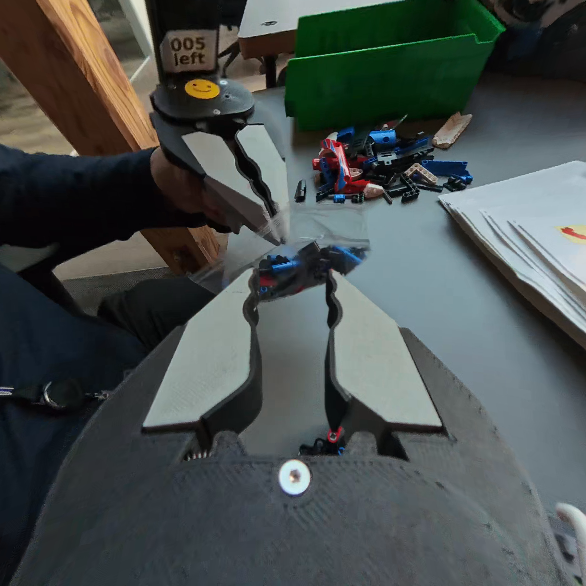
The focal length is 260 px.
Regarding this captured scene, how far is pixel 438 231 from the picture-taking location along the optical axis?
30.2cm

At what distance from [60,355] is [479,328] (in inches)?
15.68

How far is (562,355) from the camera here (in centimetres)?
21.3

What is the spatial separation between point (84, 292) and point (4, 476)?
1.38 metres

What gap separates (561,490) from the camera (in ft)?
0.55

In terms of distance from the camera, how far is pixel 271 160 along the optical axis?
18.6cm

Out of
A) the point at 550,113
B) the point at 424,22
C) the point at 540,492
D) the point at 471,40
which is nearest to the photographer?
the point at 540,492

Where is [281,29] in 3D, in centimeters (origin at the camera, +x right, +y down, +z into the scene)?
(-2.1, -52.3, 52.7)

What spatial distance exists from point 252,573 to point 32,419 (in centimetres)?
27.6

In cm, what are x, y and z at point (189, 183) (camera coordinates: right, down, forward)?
(-9.1, -9.6, 23.2)

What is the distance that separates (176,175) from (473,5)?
526 mm

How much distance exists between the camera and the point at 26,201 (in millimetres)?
309

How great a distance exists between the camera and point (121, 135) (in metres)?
0.71

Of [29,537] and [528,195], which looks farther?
[528,195]

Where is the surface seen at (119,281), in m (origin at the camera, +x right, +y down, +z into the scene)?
(-0.857, -0.057, 1.298)

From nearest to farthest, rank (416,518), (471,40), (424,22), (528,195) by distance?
(416,518), (528,195), (471,40), (424,22)

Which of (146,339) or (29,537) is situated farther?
(146,339)

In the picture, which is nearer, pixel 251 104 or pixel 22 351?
pixel 251 104

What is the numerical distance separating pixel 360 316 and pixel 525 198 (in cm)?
34.5

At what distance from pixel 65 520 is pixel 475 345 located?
27.0 centimetres

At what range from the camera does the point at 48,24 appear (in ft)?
1.77

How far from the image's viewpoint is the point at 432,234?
0.30 m

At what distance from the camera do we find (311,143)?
0.44 metres
